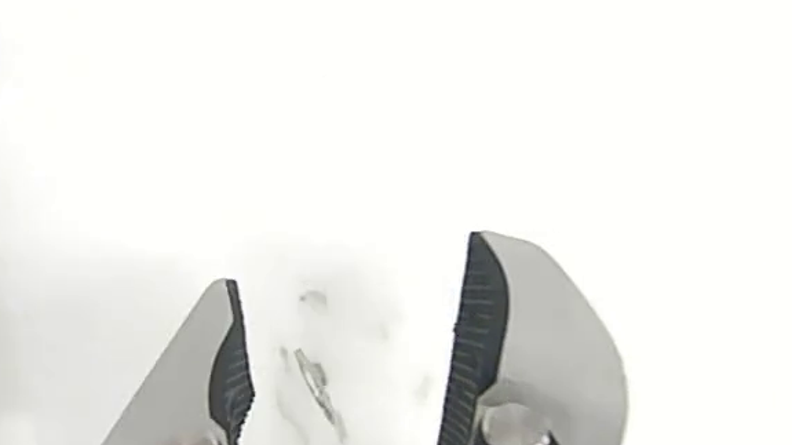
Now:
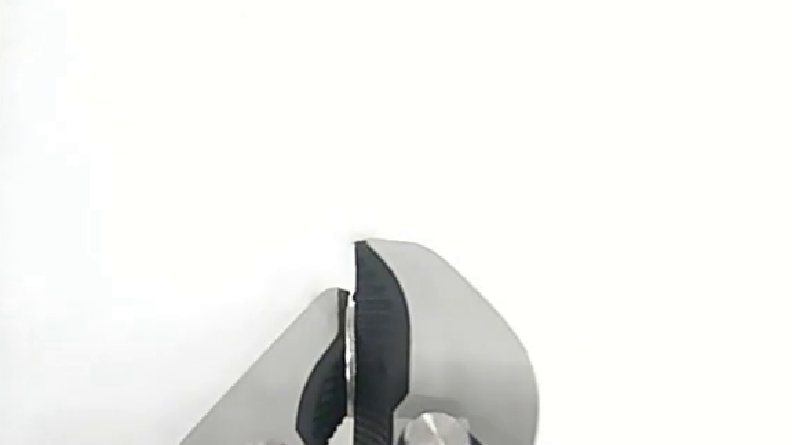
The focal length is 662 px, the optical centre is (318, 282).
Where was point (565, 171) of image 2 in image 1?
[569, 93]
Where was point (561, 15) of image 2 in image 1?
out of view
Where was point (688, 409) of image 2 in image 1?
[685, 371]
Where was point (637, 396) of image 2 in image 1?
[630, 361]
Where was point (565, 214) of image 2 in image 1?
[565, 149]
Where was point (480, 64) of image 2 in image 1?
out of view
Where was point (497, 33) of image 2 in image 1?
out of view
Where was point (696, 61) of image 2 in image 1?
out of view
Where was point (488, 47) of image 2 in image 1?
out of view
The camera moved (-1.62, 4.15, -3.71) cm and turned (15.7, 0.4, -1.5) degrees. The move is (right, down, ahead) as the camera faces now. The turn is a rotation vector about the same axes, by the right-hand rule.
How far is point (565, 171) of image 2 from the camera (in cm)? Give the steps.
Match in image 1: (569, 93)
Lens distortion: small
Without the rotation = (569, 93) rotated by (-15.7, -0.4, 1.5) degrees = (557, 286)
Shift in y = 286 - 171 = 115 px
Pixels from centre = 286 - 282 = 4 px
Depth = (focal length × move down - pixels from centre × move ahead) / shift = (662 × 4.15 - 4 × (-3.71)) / 115 = (2747.3 - (-14.84)) / 115 = 2762.14 / 115 = 24.0 cm
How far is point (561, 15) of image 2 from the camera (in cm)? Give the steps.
Match in image 1: out of view, so can't triangulate
Depth ≈ 25.9 cm
